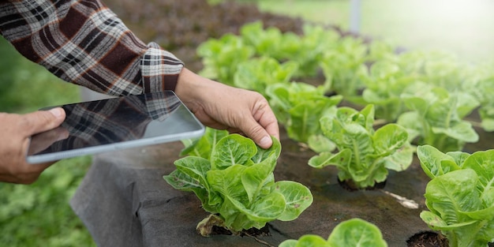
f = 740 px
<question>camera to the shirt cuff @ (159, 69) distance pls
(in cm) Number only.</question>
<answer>119.0</answer>
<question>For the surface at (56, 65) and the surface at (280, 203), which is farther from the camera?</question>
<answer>surface at (56, 65)</answer>
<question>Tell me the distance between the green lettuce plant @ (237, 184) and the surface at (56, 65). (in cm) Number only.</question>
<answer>38.6</answer>
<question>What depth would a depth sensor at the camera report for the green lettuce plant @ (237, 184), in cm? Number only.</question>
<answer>105.0</answer>
